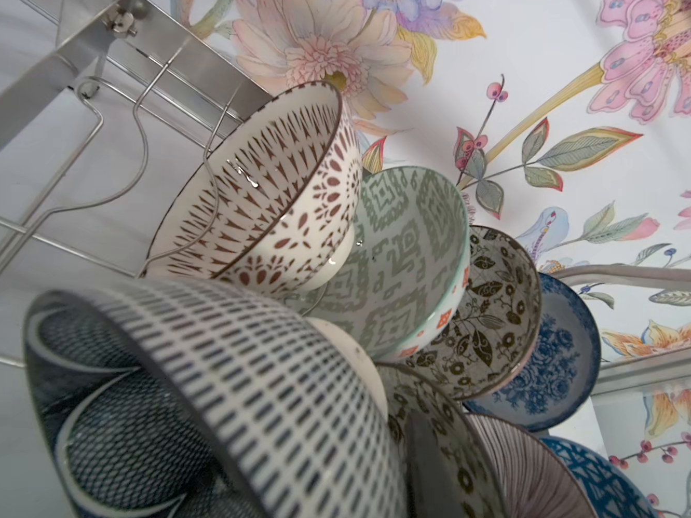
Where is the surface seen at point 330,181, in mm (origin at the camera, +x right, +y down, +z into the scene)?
(-5, -27, 125)

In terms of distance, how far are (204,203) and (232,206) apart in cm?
1.5

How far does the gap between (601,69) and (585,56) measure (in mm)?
19

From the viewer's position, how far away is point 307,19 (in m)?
0.250

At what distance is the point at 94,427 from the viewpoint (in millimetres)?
118

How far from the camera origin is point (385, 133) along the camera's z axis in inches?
12.32

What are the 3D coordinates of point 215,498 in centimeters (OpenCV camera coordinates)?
(-4.2, 7.4, 12.7)

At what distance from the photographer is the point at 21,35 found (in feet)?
0.688

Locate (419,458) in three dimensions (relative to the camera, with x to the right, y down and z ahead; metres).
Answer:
(0.016, 0.040, 0.076)

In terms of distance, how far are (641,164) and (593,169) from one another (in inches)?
1.67

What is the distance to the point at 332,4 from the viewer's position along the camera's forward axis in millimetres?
241

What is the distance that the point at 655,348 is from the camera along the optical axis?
0.518m

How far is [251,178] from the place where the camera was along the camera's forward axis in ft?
0.695

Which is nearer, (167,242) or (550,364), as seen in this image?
(167,242)

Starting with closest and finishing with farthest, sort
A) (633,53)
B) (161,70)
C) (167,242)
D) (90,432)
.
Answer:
(90,432), (167,242), (161,70), (633,53)

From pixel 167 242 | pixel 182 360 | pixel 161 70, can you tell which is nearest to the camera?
pixel 182 360

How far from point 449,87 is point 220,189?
0.646ft

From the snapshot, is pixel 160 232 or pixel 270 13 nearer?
pixel 160 232

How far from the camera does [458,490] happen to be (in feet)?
0.401

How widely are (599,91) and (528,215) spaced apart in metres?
0.139

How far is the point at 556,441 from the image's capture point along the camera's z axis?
0.216 meters

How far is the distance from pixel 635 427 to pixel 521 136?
535mm

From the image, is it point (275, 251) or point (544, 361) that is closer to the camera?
point (275, 251)
